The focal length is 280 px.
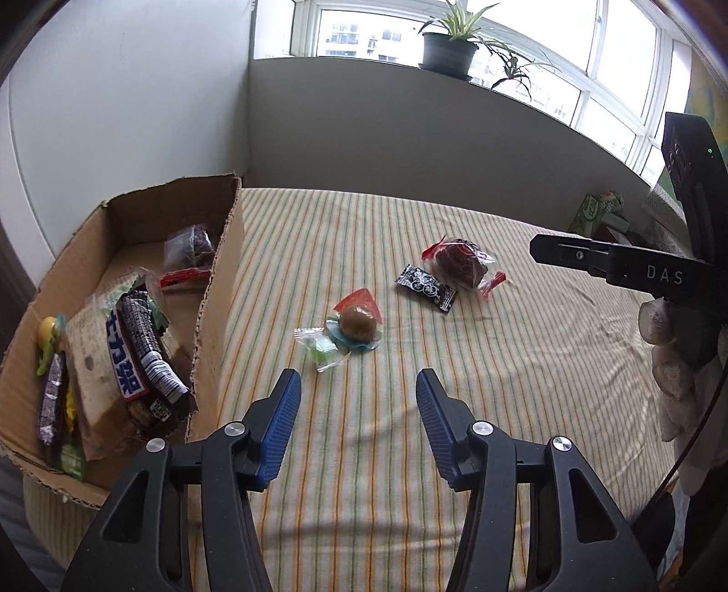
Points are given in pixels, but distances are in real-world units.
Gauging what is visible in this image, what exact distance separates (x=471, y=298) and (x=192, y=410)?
0.745ft

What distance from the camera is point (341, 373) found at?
0.173m

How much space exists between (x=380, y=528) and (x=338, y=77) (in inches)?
30.45

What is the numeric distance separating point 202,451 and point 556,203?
3.458ft

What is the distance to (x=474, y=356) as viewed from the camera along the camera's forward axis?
19.5 cm

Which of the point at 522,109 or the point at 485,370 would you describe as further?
the point at 522,109

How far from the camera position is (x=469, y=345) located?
0.202 metres

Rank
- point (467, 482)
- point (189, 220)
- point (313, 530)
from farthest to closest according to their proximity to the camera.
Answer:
point (189, 220)
point (313, 530)
point (467, 482)

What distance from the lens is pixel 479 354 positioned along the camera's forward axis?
197 mm

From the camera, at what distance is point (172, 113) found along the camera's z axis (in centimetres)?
28.1

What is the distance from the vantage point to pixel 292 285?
0.721ft

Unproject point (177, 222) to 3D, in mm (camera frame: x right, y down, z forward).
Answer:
(-182, -81, 231)

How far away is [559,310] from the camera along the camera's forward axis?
0.799ft

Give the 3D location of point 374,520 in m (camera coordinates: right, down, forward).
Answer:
(0.008, 0.112, 0.113)

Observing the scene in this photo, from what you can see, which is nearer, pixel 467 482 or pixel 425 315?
pixel 467 482

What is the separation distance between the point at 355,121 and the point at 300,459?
0.716 metres

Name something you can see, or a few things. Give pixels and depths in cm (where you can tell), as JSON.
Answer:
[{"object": "striped bed", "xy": [501, 364], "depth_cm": 19.1}, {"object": "brown cardboard box", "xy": [217, 292]}, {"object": "clear-wrapped brown sweet", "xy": [358, 323]}]

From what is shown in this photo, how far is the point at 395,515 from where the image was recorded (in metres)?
0.115
